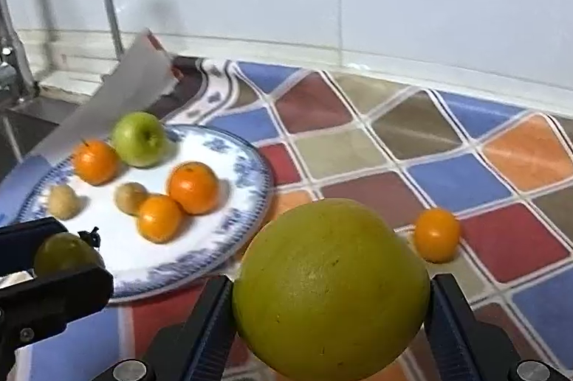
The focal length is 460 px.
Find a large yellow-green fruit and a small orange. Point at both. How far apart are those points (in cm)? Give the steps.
Large yellow-green fruit: at (330, 294), depth ≈ 9.8 cm
Small orange: at (436, 228), depth ≈ 28.7 cm
Difference across the image ≈ 7.0 cm
Depth difference = 28.7 - 9.8 = 18.9 cm
Total distance = √(difference across the image² + depth difference²) = √(7.0² + 18.9²) = 20.2 cm
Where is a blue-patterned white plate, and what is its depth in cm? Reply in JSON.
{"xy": [145, 267], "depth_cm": 28.5}
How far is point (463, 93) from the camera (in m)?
0.407
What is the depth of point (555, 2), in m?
0.342
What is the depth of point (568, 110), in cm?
37.4
